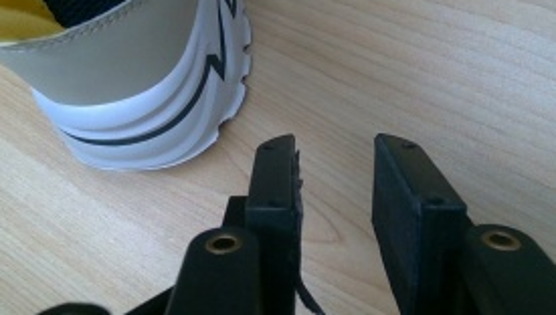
<question>Where along the depth axis is point (x=358, y=17), counting from the camera (cm)?</question>
<answer>17.8</answer>
<question>In this photo, does point (x=73, y=21) lie less than 20 cm from the point the shot was taken from?</question>
<answer>yes</answer>
<question>Which one is more in the foreground, point (x=45, y=45) or point (x=144, y=150)?</question>
<answer>point (x=45, y=45)</answer>
<question>How far back from the lens is point (x=320, y=45) (cm)?</question>
<answer>17.9</answer>
<question>camera to point (x=128, y=138) distance pls
(in cm)</question>
<answer>15.4</answer>
<question>Find the depth of point (x=360, y=211). (in cm)</question>
<answer>16.7</answer>
